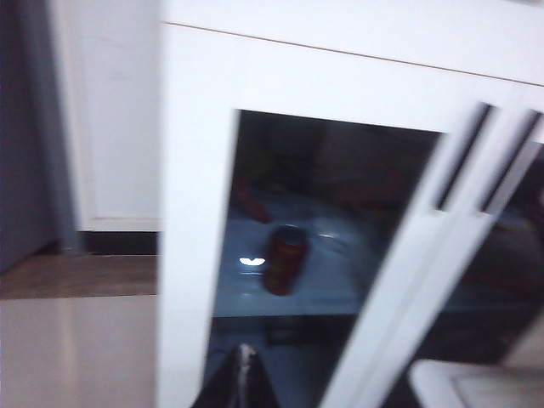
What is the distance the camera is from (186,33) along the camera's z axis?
0.354 m

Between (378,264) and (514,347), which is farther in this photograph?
(514,347)

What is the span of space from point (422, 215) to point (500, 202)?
0.114m

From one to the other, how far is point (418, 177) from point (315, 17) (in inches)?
9.72

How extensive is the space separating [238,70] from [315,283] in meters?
0.414

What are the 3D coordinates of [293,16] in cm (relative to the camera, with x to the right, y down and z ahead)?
(1.4, -17.6, 36.2)

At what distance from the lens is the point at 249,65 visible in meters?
0.381

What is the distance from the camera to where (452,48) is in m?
0.407

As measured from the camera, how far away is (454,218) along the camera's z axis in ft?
1.817

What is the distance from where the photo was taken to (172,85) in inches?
14.94

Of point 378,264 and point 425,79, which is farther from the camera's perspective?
point 378,264

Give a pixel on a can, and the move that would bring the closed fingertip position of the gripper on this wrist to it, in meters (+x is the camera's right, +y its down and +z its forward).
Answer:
[286, 260], offset (0.020, 0.049, 0.509)

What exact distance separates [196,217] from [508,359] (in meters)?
0.775

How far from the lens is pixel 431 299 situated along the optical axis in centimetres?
65.9

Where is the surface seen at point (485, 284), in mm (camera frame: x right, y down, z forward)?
(371, 142, 696)

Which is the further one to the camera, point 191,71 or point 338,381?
point 338,381

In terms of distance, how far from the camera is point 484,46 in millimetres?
411

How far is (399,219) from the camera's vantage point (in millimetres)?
546
